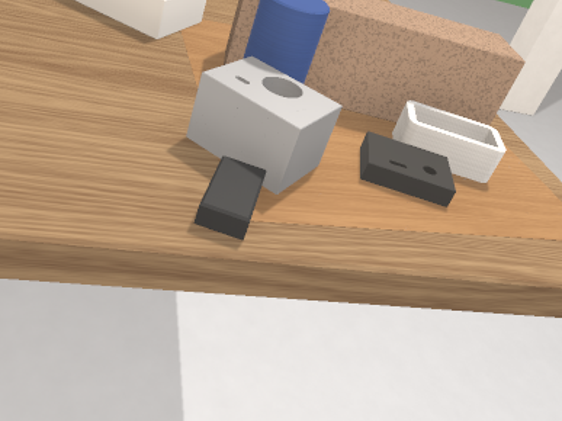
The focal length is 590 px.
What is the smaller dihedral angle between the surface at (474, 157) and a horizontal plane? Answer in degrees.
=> 90 degrees
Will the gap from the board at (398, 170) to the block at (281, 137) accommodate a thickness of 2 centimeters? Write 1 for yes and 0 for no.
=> 1
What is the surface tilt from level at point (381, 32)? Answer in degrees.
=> 90 degrees
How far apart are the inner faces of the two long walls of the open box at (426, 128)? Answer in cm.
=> 3 centimeters
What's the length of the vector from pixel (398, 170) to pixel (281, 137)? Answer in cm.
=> 10 centimeters
